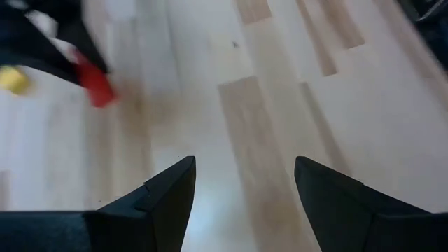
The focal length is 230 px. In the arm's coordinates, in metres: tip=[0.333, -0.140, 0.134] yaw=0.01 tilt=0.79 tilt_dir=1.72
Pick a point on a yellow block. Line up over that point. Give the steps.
Yellow block: at (15, 80)
Going straight down, the gripper lands at: (254, 200)
Error right in the picture ≈ -0.306 m
Error up in the picture ≈ 0.154 m
Picture right, in the arm's axes = (cos(yaw), sin(yaw)) = (cos(0.01), sin(0.01)) = (1.000, 0.010)
Picture up, in the arm's axes = (-sin(yaw), cos(yaw)) = (-0.010, 1.000)
Move = error right * picture right + error up * picture up = -0.306 * (1.000, 0.010) + 0.154 * (-0.010, 1.000) = (-0.308, 0.151) m
New position = tip + move = (0.333, -0.140) + (-0.308, 0.151) = (0.025, 0.011) m
Length of the move = sqrt((-0.308)^2 + 0.151^2) = 0.343 m
Lined up already (within 0.02 m)? 0.343 >= 0.02, so no
